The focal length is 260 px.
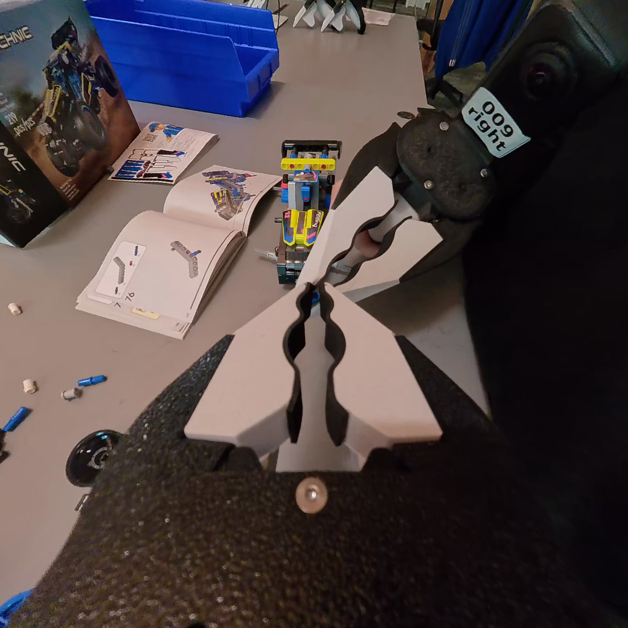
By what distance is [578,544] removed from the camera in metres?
0.15

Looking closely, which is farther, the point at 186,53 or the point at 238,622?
the point at 186,53

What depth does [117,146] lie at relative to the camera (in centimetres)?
35.8

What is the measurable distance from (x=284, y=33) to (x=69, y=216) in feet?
3.43

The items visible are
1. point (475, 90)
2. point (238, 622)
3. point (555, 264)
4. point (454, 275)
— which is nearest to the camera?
point (238, 622)

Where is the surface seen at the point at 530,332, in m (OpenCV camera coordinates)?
(0.152, 0.013, 0.185)

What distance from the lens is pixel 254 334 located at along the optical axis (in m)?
0.10

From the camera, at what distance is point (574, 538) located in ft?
0.49

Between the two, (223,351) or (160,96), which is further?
(160,96)

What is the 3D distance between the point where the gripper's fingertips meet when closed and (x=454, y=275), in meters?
0.21

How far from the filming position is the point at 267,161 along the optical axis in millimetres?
392

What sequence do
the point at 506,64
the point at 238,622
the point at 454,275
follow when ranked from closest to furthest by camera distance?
the point at 238,622 < the point at 506,64 < the point at 454,275

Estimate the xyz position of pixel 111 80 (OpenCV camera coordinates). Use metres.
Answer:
(-0.260, -0.299, 0.338)

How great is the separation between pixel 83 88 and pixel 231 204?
0.21 metres

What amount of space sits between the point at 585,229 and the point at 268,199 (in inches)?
11.93

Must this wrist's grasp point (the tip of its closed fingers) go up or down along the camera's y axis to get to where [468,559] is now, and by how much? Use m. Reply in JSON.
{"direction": "down", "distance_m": 0.054}

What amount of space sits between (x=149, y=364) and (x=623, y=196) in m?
0.33

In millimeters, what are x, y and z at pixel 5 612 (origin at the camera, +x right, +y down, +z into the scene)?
(-148, 142, 126)

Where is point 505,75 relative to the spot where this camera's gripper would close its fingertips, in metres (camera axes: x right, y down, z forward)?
(0.092, -0.101, -0.025)

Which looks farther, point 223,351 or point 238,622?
point 223,351

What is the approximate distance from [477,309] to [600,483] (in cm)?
14.2

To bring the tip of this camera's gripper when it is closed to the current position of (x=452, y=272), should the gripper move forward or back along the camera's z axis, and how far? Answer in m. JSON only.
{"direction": "forward", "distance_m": 0.138}

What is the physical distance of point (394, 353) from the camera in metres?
0.09

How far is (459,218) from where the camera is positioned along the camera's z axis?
17.0 centimetres

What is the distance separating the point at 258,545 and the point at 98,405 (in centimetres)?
21.1

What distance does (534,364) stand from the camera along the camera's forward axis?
177mm

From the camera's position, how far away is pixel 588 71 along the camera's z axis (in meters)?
0.10
